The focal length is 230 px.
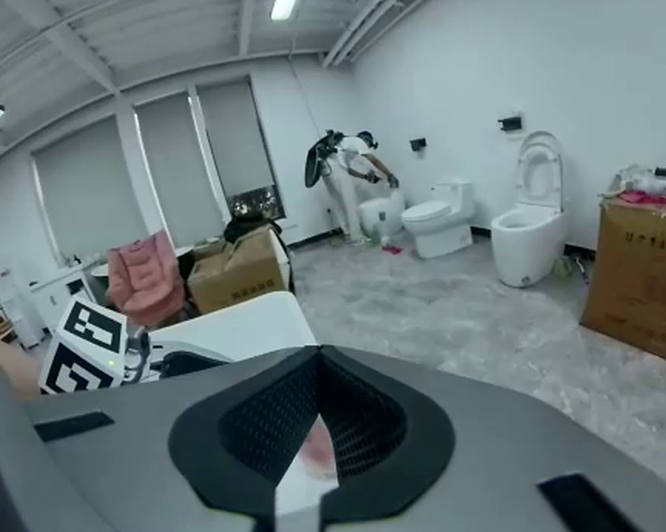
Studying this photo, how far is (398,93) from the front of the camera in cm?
227.5

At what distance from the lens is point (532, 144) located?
122.0 centimetres

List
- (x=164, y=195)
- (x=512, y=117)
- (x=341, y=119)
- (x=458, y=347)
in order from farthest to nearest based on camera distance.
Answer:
1. (x=341, y=119)
2. (x=164, y=195)
3. (x=512, y=117)
4. (x=458, y=347)

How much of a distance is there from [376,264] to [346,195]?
35.11 inches

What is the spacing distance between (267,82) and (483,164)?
2837mm

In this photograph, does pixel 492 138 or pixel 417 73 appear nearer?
pixel 492 138

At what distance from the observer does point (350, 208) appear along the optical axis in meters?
2.644

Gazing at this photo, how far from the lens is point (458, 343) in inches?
46.53

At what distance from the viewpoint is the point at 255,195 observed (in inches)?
120.02

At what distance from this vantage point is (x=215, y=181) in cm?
268.5

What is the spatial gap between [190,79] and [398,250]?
10.997 ft

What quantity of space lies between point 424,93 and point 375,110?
936 millimetres

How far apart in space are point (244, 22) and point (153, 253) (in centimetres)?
245.8

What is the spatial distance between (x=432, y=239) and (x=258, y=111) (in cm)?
269.3

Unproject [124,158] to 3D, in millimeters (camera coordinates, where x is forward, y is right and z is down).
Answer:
(2161, -2692, -1280)

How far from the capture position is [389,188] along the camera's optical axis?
3014 millimetres

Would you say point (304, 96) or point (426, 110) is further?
point (304, 96)

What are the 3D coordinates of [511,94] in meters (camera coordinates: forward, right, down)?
(1.278, 1.441, -1.298)

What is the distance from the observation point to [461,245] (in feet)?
6.838

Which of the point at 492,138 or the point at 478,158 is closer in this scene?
the point at 492,138

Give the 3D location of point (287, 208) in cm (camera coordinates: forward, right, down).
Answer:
(315.6, -64.1, -79.1)

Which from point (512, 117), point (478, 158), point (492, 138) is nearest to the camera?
point (512, 117)

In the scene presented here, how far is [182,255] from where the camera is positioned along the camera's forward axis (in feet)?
7.485
